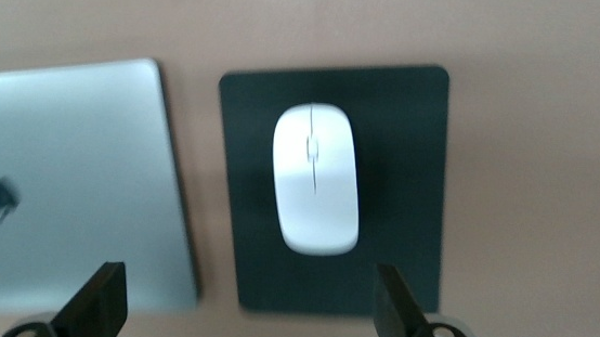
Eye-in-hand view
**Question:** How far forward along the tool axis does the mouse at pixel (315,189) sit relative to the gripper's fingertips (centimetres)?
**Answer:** 12.7cm or so.

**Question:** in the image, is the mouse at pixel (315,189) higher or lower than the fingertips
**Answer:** The mouse at pixel (315,189) is higher in the image.

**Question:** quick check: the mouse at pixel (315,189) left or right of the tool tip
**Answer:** Right, that's it.

